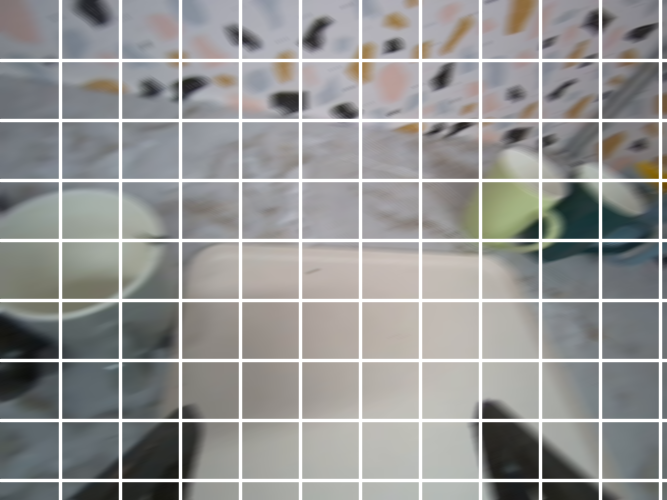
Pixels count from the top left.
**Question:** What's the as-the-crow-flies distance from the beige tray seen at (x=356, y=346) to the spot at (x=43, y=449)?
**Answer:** 22.6 centimetres

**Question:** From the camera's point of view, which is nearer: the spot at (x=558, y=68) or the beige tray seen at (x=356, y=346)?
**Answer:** the beige tray seen at (x=356, y=346)

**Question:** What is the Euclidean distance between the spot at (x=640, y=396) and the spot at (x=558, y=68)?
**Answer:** 51.8 centimetres

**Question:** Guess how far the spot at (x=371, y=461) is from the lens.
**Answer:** 21.4 centimetres

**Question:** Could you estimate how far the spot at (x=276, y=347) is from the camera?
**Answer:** 24.3 centimetres

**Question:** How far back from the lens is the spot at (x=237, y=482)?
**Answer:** 18.9 centimetres

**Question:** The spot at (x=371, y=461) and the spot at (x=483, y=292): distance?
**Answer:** 22.5 centimetres

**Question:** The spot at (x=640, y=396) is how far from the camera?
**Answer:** 31.2 centimetres

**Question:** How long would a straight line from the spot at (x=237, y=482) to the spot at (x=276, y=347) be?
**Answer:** 9.0 centimetres

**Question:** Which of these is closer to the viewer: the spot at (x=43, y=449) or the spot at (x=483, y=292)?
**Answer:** the spot at (x=43, y=449)

